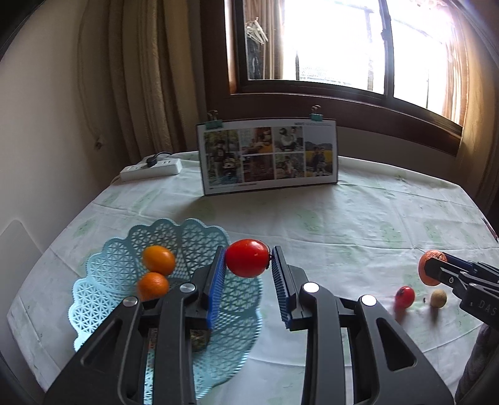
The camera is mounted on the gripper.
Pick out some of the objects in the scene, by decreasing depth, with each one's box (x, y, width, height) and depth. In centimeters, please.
1. white power strip: [120, 159, 62, 23], 46.6 cm
2. binder clip: [310, 105, 13, 17], 35.2 cm
3. binder clip: [205, 110, 18, 20], 34.0 cm
4. orange fruit: [142, 245, 34, 31], 20.1 cm
5. blue plastic basket: [68, 219, 194, 185], 19.4 cm
6. orange fruit: [137, 272, 32, 29], 17.4 cm
7. red cherry tomato: [225, 239, 45, 39], 10.8 cm

